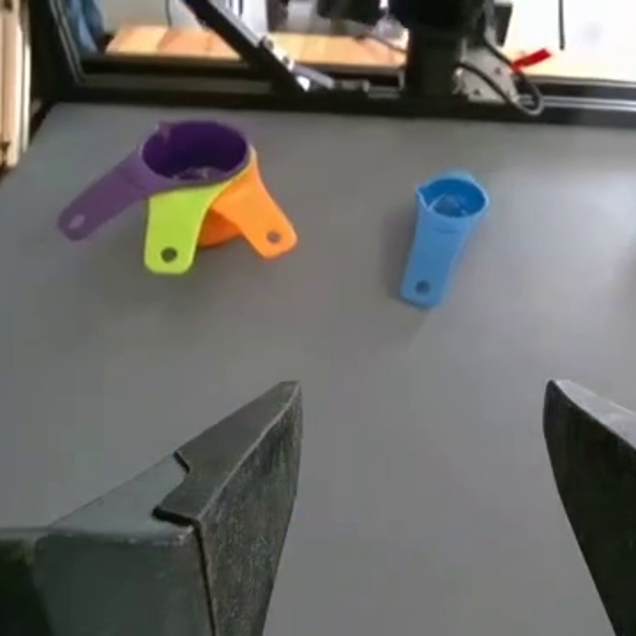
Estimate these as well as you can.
How far away is the blue cup at 437,223 from the hand's fingertips (inches)? -> about 12.8 inches
What distance lies between the purple cup at 184,159 and the tips of the gripper (inches)? -> about 14.8 inches
